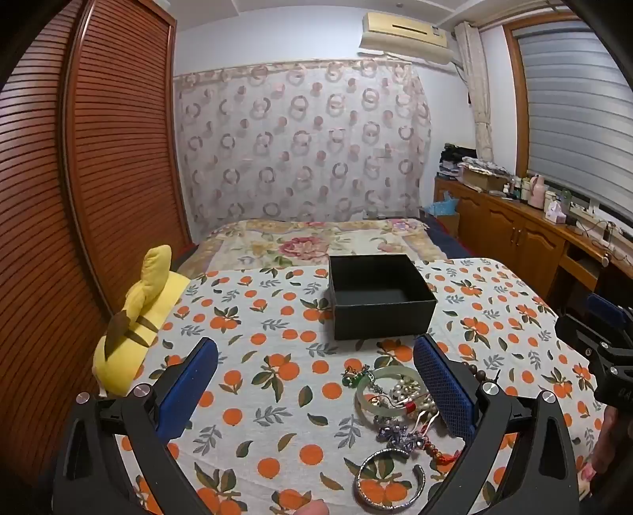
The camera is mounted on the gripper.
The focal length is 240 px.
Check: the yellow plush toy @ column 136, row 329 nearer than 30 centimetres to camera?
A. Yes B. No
B
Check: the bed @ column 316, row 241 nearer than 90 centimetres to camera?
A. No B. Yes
A
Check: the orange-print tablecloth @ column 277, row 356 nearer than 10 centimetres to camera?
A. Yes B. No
B
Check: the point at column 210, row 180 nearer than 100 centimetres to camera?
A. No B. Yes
A
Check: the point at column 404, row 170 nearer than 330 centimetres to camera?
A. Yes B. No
A
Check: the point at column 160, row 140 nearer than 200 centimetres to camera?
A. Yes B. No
A
